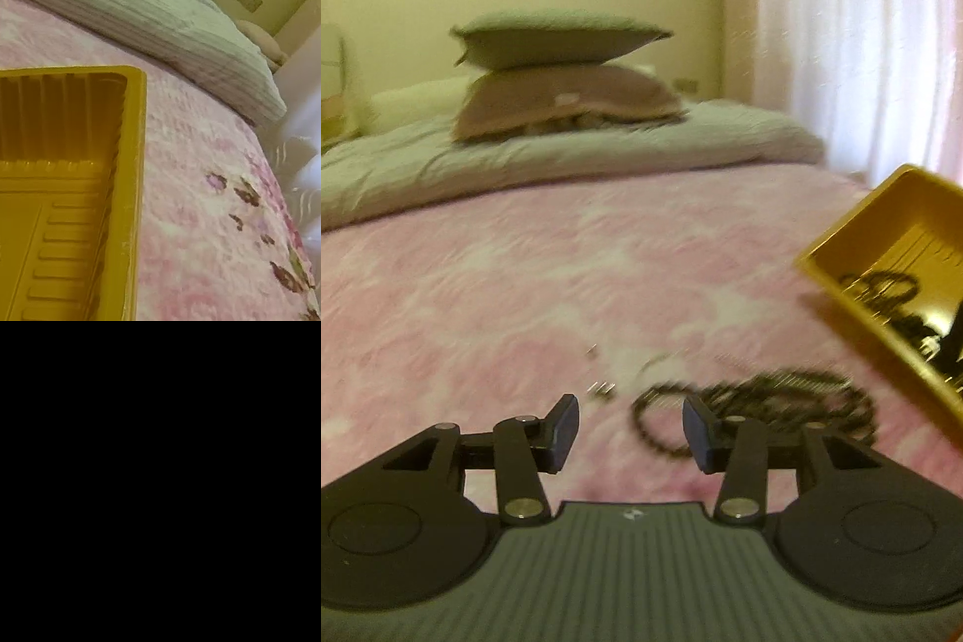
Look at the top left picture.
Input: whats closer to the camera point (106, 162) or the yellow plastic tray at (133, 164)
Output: Should be the yellow plastic tray at (133, 164).
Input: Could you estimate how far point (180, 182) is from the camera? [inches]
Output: Close to 20.8 in.
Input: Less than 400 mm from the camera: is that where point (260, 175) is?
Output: Nope.
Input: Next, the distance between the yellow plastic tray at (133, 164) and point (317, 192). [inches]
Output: I get 53.3 in.
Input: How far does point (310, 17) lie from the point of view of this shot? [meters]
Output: 1.885 m, roughly.
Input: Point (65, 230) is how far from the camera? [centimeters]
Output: That's 24.0 cm.
